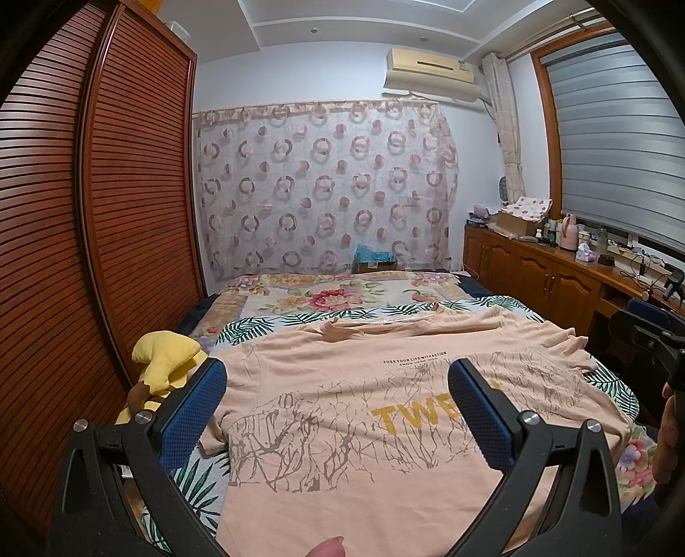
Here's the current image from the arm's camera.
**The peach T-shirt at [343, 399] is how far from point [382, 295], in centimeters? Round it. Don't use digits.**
one hundred centimetres

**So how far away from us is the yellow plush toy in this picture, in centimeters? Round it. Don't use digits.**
forty-four centimetres

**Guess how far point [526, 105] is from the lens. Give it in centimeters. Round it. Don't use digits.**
one hundred thirty centimetres

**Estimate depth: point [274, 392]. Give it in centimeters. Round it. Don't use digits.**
thirty centimetres

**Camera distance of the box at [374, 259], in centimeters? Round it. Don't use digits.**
two hundred three centimetres

